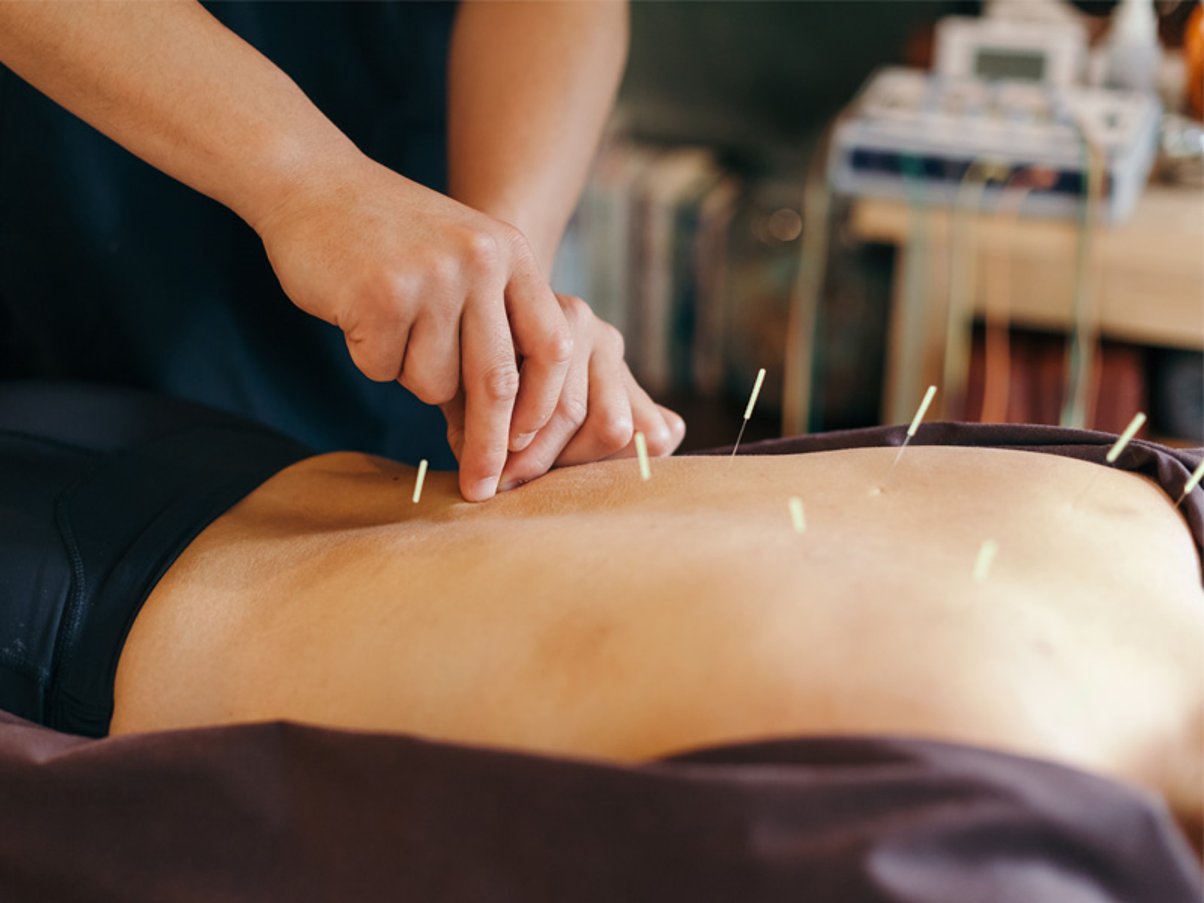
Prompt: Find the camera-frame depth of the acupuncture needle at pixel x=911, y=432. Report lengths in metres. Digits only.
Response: 0.645

